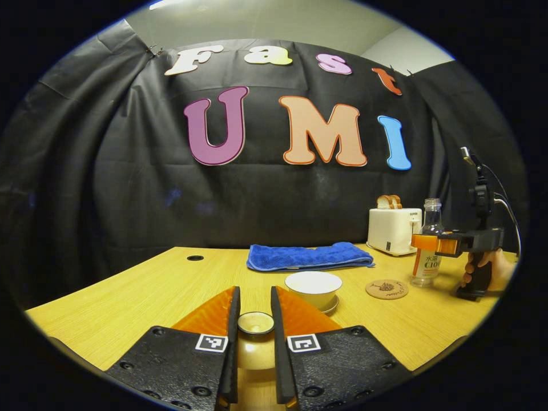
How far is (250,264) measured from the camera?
43.4 cm

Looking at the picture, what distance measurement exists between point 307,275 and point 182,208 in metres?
0.524

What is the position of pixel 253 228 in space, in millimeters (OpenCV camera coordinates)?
(-70, 91, 634)

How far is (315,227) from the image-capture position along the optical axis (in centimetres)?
64.6

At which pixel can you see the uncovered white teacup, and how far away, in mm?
(313, 284), 237 mm

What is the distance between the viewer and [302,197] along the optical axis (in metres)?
0.629

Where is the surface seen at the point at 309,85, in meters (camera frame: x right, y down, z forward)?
(0.157, -0.554, 0.593)

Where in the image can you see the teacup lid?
[256,323]

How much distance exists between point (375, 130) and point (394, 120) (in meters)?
0.157

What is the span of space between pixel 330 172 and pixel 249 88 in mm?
478

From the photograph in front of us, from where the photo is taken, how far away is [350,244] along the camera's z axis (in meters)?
0.553

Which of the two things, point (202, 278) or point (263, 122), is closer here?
point (202, 278)

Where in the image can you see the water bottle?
(428,264)

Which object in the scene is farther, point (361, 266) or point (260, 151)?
point (260, 151)

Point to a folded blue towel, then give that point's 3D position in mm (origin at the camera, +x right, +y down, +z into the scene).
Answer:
[310, 257], at (91, 142, 430)

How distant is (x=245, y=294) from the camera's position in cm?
29.8

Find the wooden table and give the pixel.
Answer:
(147, 291)

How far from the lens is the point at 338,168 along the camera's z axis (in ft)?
2.044

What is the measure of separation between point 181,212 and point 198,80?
0.634m

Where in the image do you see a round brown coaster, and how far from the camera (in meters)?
[387,289], 0.268 meters

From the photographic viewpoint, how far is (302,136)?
58.6 cm

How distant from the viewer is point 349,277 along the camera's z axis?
361 mm

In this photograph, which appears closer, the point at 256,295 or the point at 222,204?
the point at 256,295
